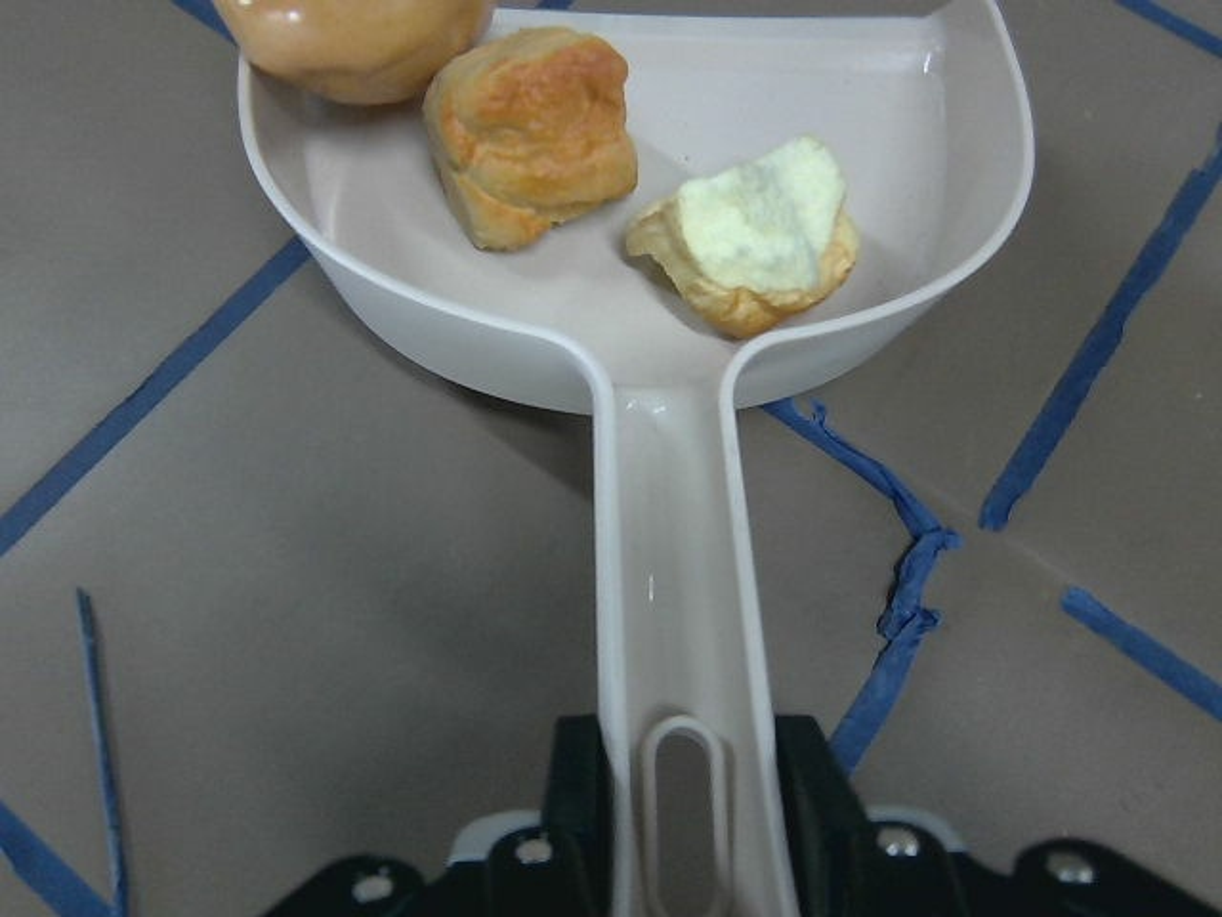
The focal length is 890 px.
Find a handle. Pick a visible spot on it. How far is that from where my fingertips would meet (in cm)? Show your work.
Where the fingertips would meet: pixel (684, 779), depth ≈ 16.0 cm
Handle: pixel (680, 635), depth ≈ 15.9 cm
Forward = object depth - fingertip depth = 15.9 - 16.0 = -0.1 cm
Right of the fingertips ≈ -0.1 cm
Down from the fingertips ≈ -2.6 cm
Total distance = √(forward² + right² + down²) = √((-0.1)² + (-0.1)² + (-2.6)²) = 2.6 cm
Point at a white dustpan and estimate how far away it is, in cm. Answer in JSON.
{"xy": [646, 362], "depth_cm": 26.0}
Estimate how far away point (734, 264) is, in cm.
24.9
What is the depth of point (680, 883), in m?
0.106
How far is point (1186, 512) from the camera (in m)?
0.285
